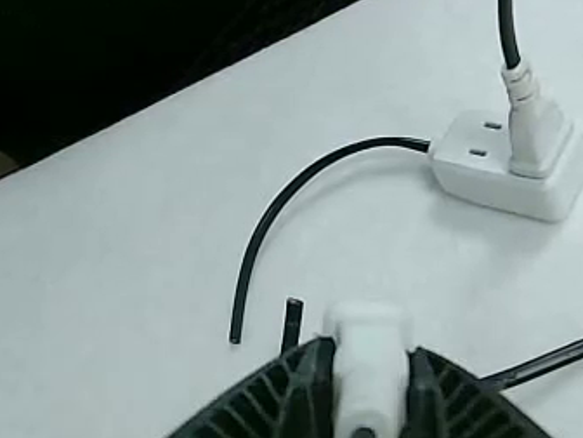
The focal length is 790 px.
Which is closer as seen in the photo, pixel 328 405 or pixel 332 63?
pixel 328 405

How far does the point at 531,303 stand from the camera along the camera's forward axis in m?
0.242

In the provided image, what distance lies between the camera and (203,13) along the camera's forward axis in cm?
54.9

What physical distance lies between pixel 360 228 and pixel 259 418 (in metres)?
0.183

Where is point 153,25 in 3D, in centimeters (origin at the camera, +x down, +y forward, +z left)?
(-13.0, 55.1, 9.2)

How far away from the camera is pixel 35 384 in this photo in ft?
1.108

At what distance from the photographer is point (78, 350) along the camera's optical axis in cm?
33.6

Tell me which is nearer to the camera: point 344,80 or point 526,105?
point 526,105

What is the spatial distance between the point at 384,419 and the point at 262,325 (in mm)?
175

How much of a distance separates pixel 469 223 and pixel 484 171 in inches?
0.95

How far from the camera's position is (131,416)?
301mm

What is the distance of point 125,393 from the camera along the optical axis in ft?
1.013

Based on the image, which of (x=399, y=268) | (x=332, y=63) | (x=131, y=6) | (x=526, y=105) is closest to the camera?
(x=526, y=105)

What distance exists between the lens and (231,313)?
11.97 inches

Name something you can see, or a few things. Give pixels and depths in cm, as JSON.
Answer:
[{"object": "white plug", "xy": [366, 339], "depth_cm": 13.7}]

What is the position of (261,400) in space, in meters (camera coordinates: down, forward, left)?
(0.028, 0.121, 0.005)

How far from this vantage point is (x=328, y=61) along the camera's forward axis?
0.359 meters

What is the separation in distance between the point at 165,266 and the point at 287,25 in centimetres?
28.6
